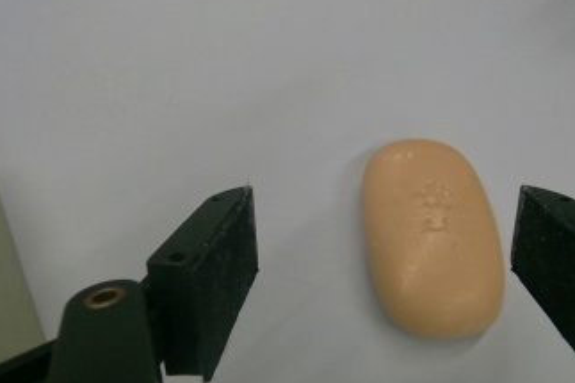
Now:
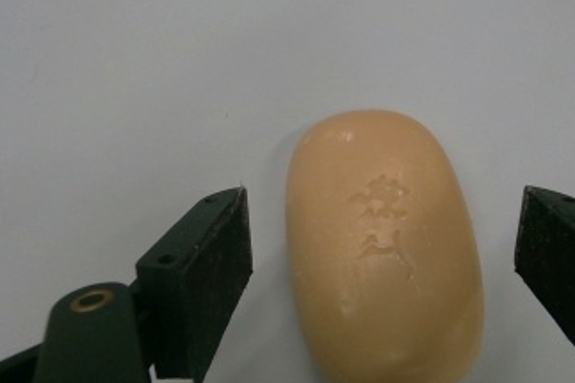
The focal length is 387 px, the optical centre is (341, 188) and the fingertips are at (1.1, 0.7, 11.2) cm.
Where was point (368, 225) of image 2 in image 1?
[425, 212]
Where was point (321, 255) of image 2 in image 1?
[392, 230]
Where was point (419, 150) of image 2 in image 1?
[458, 167]
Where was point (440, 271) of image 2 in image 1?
[476, 246]
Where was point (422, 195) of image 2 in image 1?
[462, 195]
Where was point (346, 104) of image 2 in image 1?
[399, 136]
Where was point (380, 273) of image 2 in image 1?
[434, 243]
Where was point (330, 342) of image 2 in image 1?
[398, 289]
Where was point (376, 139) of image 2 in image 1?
[428, 158]
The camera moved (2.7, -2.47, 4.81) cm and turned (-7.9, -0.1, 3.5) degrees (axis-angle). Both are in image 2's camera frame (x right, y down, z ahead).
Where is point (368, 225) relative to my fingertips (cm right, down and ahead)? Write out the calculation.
Same point in image 1: (425, 212)
Lens distortion: small
With the camera's turn undone = (425, 212) rotated by (7.9, 0.1, -3.5) degrees = (426, 153)
Shift in y = 153 - 225 = -72 px
Pixels from centre = 153 - 188 = -35 px
Depth = (focal length * move down - pixels from centre * move ahead) / shift = (387 * (-2.47) - (-35) * 4.81) / (-72) = (-955.89 - (-168.35)) / (-72) = -787.54 / (-72) = 10.9 cm
Right of the camera = (x - centre x) * depth / focal length = (368 - 341) * 10.9 / 387 = 0.8 cm
Down from the camera = (y - centre y) * depth / focal length = (225 - 188) * 10.9 / 387 = 1.0 cm
Offset = (right, down, depth) - fingertips = (0.8, 1.0, 10.9) - (1.1, 0.7, 11.2) = (-0.3, 0.3, -0.3) cm
Would the fingertips close on that exact spot? yes
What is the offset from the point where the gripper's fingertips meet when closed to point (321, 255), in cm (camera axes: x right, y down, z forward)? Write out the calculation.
Same point in image 1: (392, 230)
Lens distortion: small
With the camera's turn undone = (392, 230) rotated by (7.9, 0.1, -3.5) degrees = (393, 173)
Shift in y = 173 - 255 = -82 px
Pixels from centre = 173 - 188 = -15 px
Depth = (focal length * move down - pixels from centre * move ahead) / shift = (387 * (-2.47) - (-15) * 4.81) / (-82) = (-955.89 - (-72.15)) / (-82) = -883.74 / (-82) = 10.8 cm
Right of the camera = (x - centre x) * depth / focal length = (321 - 341) * 10.8 / 387 = -0.6 cm
Down from the camera = (y - centre y) * depth / focal length = (255 - 188) * 10.8 / 387 = 1.9 cm
Offset = (right, down, depth) - fingertips = (-0.6, 1.9, 10.8) - (1.1, 0.7, 11.2) = (-1.7, 1.2, -0.4) cm
Would the fingertips close on that exact spot? maybe
